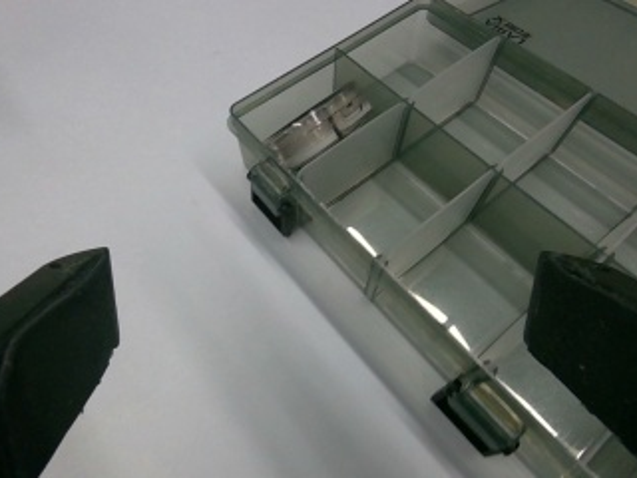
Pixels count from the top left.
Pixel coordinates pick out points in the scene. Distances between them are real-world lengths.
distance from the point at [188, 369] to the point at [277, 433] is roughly 4.5 centimeters
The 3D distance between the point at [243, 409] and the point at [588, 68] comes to 25.8 centimeters.
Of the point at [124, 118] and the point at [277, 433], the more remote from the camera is the point at [124, 118].
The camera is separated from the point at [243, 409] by 16.9 centimeters.
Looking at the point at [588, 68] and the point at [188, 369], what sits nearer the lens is the point at [188, 369].
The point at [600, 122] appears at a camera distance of 20.2 centimeters.
